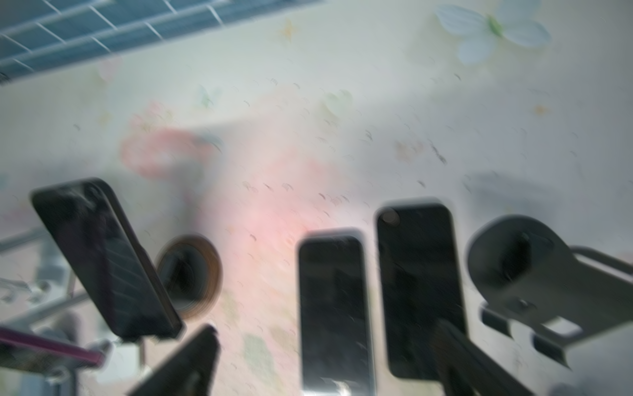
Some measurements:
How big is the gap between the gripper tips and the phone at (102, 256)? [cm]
21
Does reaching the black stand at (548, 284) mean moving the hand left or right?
right
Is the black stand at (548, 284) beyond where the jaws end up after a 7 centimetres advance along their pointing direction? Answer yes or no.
no
